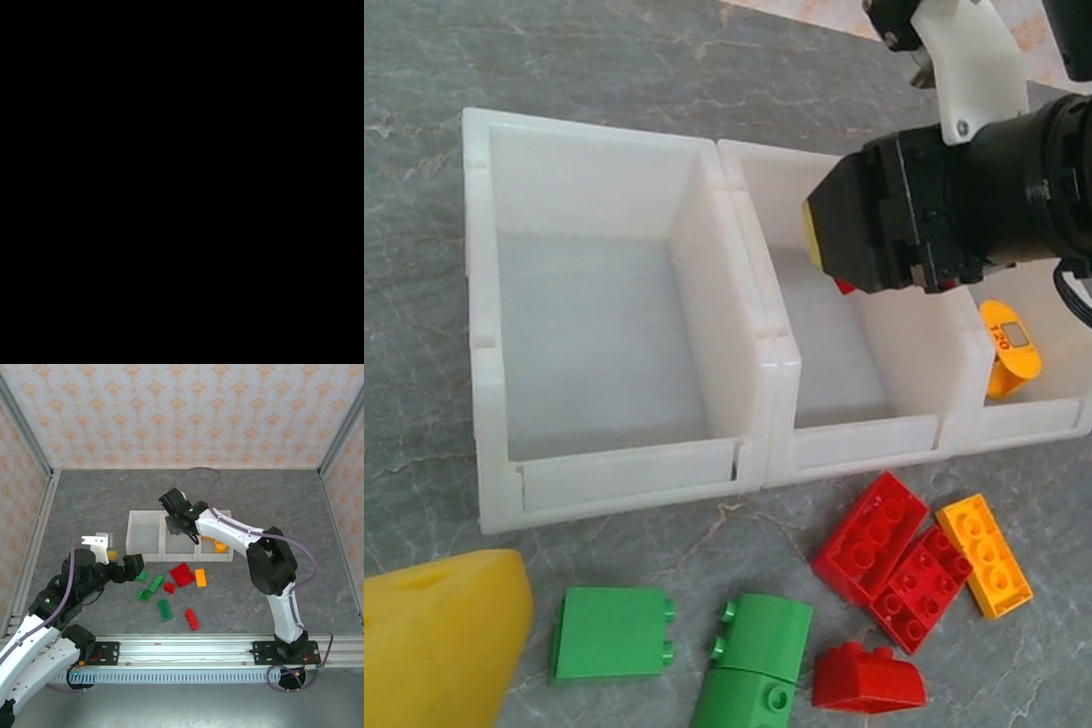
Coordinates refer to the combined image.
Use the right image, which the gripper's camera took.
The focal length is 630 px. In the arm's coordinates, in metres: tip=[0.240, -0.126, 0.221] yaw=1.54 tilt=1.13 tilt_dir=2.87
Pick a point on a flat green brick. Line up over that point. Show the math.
Flat green brick: at (611, 635)
Going straight down, the gripper lands at: (595, 711)
Error right in the picture ≈ -0.004 m
Error up in the picture ≈ 0.023 m
Picture right, in the arm's axes = (cos(yaw), sin(yaw)) = (cos(1.54), sin(1.54)) = (0.031, 1.000)
Picture up, in the arm's axes = (-sin(yaw), cos(yaw)) = (-1.000, 0.031)
Move = error right · picture right + error up · picture up = -0.004 · (0.031, 1.000) + 0.023 · (-1.000, 0.031) = (-0.023, -0.003) m
New position = tip + move = (0.240, -0.126) + (-0.023, -0.003) = (0.217, -0.129) m
Length of the move = √((-0.023)² + (-0.003)²) = 0.023 m
Lined up to begin with (within 0.02 m)? 0.023 ≥ 0.02, so no
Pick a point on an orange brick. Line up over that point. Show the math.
Orange brick: at (986, 558)
Going straight down, the gripper lands at: (595, 711)
Error right in the picture ≈ 0.199 m
Error up in the picture ≈ 0.084 m
Picture right, in the arm's axes = (cos(yaw), sin(yaw)) = (cos(1.54), sin(1.54)) = (0.031, 1.000)
Picture up, in the arm's axes = (-sin(yaw), cos(yaw)) = (-1.000, 0.031)
Move = error right · picture right + error up · picture up = 0.199 · (0.031, 1.000) + 0.084 · (-1.000, 0.031) = (-0.078, 0.202) m
New position = tip + move = (0.240, -0.126) + (-0.078, 0.202) = (0.162, 0.076) m
Length of the move = √((-0.078)² + 0.202²) = 0.217 m
Lined up to begin with (within 0.02 m)? 0.217 ≥ 0.02, so no
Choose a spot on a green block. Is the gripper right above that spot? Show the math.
Green block: at (753, 665)
Going straight down, the gripper lands at: (595, 711)
Error right in the picture ≈ 0.056 m
Error up in the picture ≈ 0.017 m
Picture right, in the arm's axes = (cos(yaw), sin(yaw)) = (cos(1.54), sin(1.54)) = (0.031, 1.000)
Picture up, in the arm's axes = (-sin(yaw), cos(yaw)) = (-1.000, 0.031)
Move = error right · picture right + error up · picture up = 0.056 · (0.031, 1.000) + 0.017 · (-1.000, 0.031) = (-0.015, 0.057) m
New position = tip + move = (0.240, -0.126) + (-0.015, 0.057) = (0.225, -0.069) m
Length of the move = √((-0.015)² + 0.057²) = 0.059 m
Lined up (within 0.02 m)? 0.059 ≥ 0.02, so no
